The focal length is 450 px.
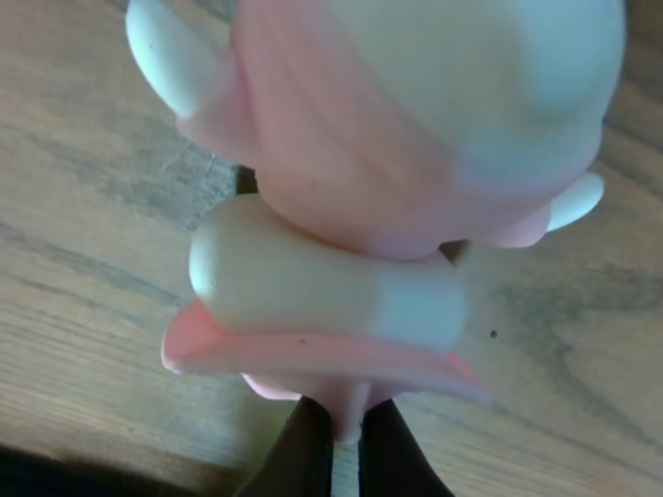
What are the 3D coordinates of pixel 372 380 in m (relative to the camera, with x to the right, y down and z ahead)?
(0.008, 0.026, 0.088)

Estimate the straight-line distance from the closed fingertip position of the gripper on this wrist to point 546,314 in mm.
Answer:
66

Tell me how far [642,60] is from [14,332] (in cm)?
19.3

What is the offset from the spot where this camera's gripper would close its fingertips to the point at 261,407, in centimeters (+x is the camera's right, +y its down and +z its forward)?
(-2.6, 2.4, 6.7)

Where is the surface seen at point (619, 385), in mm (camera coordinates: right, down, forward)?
(88, 42, 134)

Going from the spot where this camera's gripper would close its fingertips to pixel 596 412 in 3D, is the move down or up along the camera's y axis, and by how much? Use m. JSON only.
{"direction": "down", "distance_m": 0.019}

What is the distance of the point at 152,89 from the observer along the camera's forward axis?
98mm

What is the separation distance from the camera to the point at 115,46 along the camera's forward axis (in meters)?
0.094

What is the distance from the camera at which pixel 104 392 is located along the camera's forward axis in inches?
6.65

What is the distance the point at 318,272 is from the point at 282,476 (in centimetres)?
3.5

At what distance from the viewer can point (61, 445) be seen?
196 millimetres

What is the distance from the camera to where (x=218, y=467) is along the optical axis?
19.2cm

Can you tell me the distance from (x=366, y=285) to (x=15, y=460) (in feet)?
0.717

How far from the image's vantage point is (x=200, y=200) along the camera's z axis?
0.373 ft

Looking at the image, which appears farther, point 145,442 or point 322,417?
point 145,442

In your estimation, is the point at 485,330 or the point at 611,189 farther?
the point at 485,330

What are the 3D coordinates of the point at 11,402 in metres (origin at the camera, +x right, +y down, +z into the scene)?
(-0.129, 0.062, 0.181)

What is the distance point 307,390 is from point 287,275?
0.076 ft

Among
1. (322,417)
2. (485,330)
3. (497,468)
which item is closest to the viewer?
(322,417)

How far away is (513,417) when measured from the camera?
5.83 inches

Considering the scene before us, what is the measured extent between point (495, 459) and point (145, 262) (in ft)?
0.457

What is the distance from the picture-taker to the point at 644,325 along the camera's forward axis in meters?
0.119

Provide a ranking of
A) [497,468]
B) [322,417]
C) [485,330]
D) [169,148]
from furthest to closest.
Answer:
[497,468] → [485,330] → [169,148] → [322,417]

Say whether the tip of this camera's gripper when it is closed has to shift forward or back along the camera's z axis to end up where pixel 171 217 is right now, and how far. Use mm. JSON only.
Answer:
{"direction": "forward", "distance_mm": 23}

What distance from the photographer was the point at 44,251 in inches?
5.14

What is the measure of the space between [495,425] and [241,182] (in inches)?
4.62
